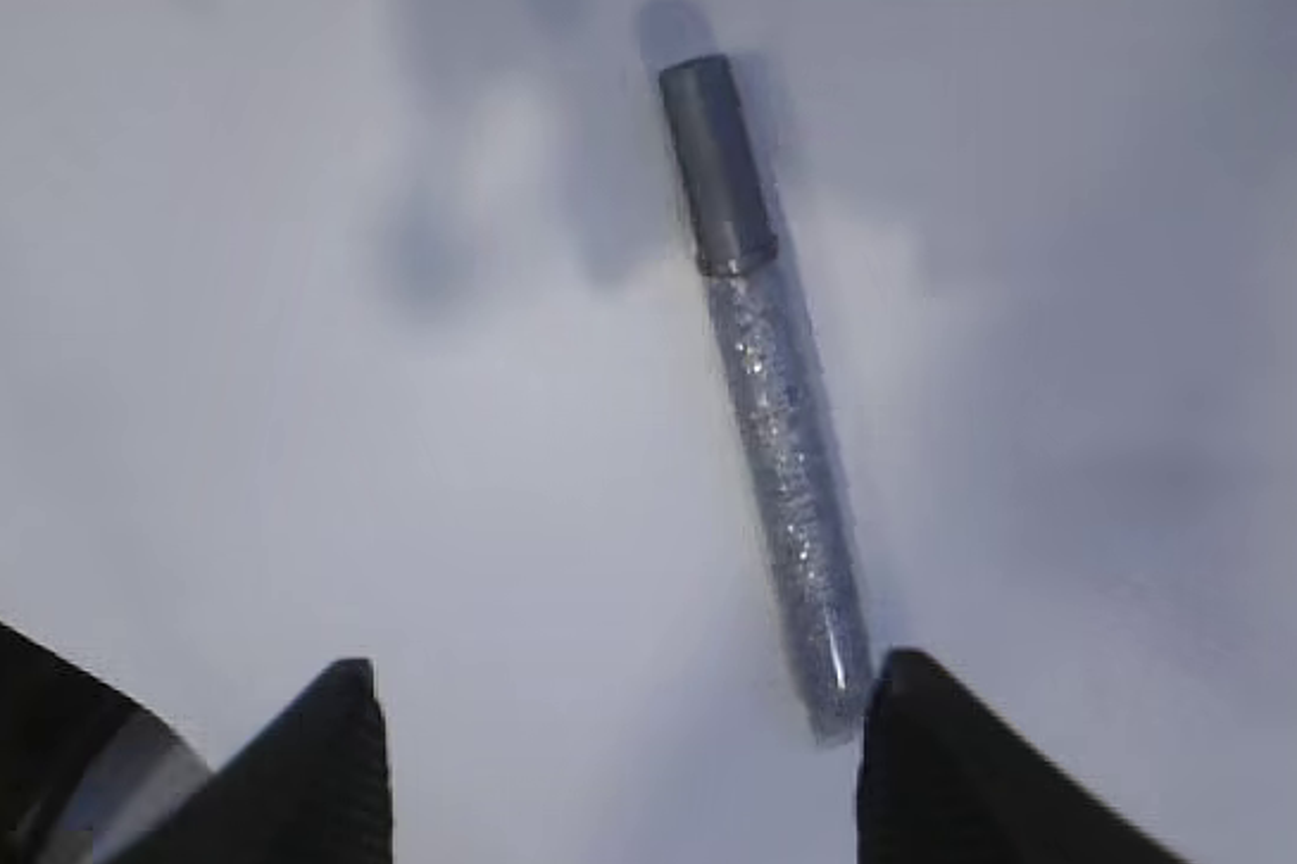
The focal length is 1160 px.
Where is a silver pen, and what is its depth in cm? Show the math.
Location: (769, 372)
Edge pixels: (698, 54), (855, 731)
Apparent size = √((855 − 698)² + (731 − 54)²) = 695 px
Physical size ≈ 12.8 cm
Distance = focal length × physical size ÷ apparent size = 1160 × 12.8 ÷ 695 = 21.4 cm
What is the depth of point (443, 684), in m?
0.238
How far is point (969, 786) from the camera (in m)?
0.090
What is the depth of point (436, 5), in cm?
18.8
